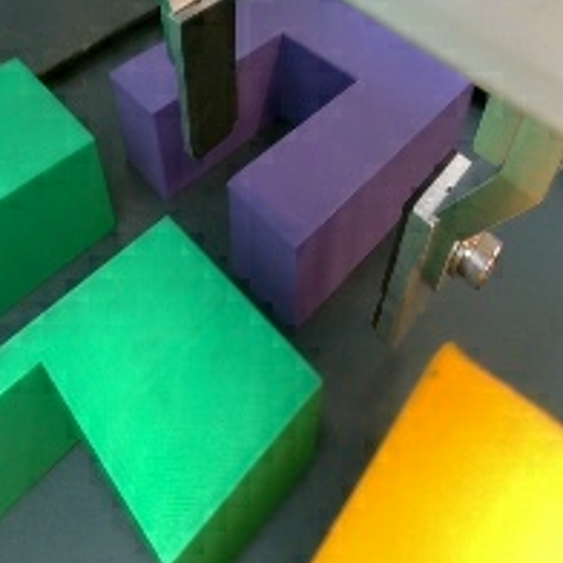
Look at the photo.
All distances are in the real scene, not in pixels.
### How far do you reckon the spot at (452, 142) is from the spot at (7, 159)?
162mm.

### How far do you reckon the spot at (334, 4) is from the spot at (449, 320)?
117mm.

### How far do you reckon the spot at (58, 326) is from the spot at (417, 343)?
106mm.

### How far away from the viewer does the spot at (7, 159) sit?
143mm.

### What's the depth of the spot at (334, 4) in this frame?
201mm.

